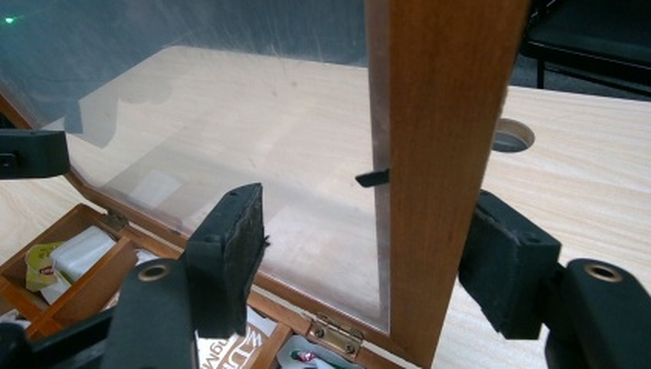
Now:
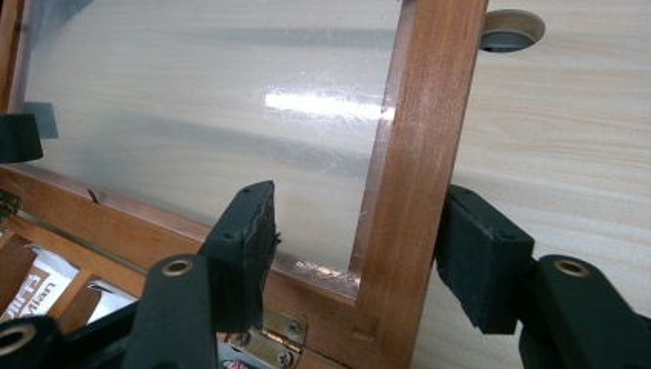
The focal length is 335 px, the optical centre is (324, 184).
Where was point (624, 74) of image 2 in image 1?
[588, 183]
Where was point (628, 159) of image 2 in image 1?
[587, 246]
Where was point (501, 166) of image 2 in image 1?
hidden
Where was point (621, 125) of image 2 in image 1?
[583, 220]
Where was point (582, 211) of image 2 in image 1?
hidden
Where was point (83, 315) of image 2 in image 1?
hidden
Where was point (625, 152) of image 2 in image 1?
[585, 241]
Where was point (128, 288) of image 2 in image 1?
hidden
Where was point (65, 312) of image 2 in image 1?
hidden
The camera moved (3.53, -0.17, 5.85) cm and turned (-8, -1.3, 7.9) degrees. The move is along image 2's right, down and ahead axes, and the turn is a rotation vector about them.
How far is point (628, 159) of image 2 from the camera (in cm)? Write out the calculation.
Same point in image 1: (587, 246)
Lens distortion: small
Without the rotation = (587, 246) rotated by (8, 1.3, -7.9) degrees = (600, 162)
Shift in x = 600 − 628 = -28 px
Pixels from centre = 600 − 324 = 276 px
Depth = (focal length × move right − pixels from centre × move ahead) ÷ shift = (335 × 3.53 − 276 × 5.85) ÷ (-28) = (1182.55 − 1614.6) ÷ (-28) = -432.05 ÷ (-28) = 15.4 cm
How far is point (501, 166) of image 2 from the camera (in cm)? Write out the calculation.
Same point in image 1: hidden, so can't triangulate
Estimated depth ≈ 17.4 cm
